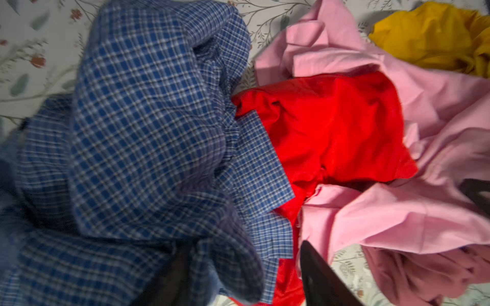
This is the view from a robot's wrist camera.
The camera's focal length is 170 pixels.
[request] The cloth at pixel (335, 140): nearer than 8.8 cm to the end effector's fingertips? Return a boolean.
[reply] false
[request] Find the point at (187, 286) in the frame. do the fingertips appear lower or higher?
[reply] higher
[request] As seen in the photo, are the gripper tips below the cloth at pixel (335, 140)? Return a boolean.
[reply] true
